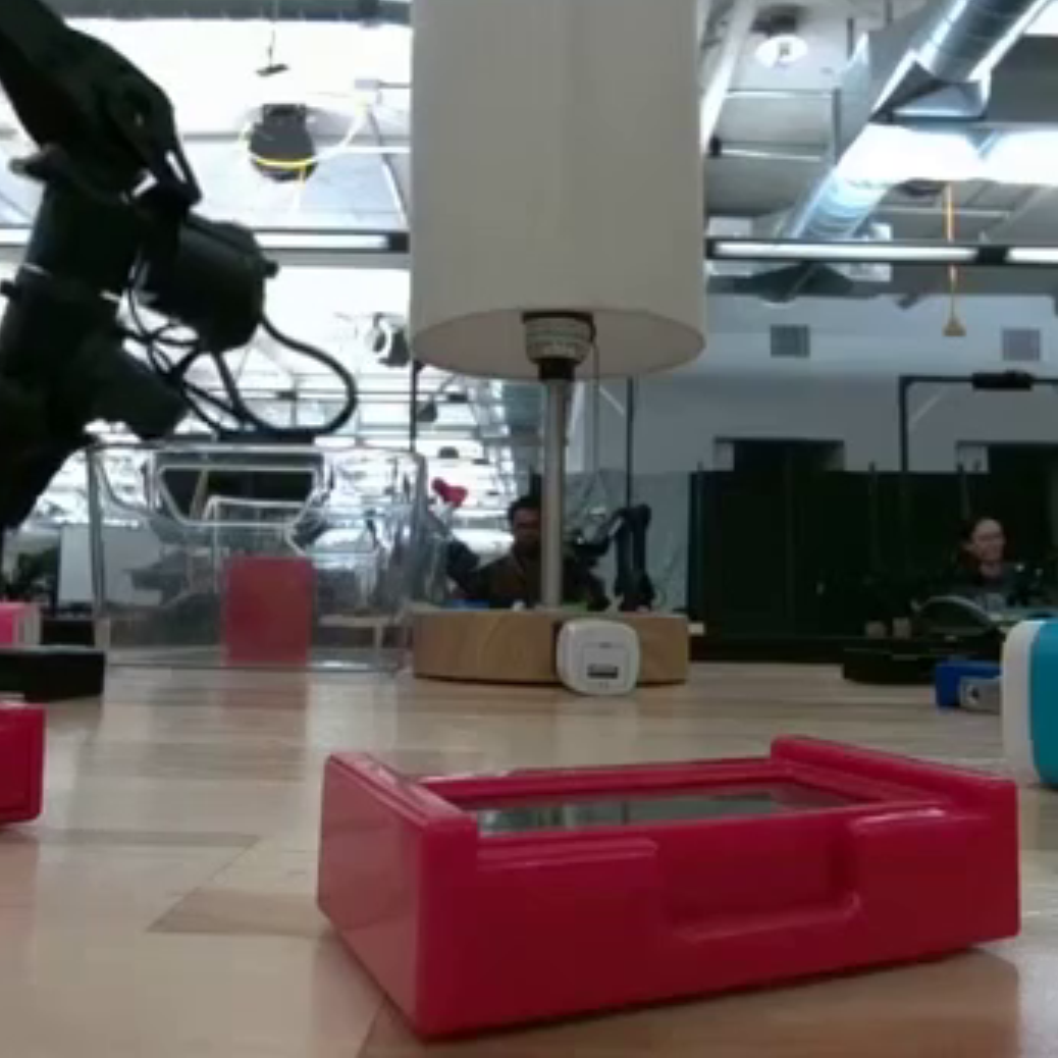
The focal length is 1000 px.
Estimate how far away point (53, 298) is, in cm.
55.5
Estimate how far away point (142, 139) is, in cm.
56.8
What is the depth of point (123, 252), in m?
0.572
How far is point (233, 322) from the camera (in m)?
0.629
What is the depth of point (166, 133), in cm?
57.9
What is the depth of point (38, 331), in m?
0.555
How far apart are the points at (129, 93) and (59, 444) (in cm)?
21.5
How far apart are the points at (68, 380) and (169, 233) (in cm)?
10.8
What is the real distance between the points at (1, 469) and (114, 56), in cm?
24.3
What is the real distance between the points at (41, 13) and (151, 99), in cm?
6.9
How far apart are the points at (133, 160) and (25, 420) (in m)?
0.176
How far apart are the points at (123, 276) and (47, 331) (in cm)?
5.4
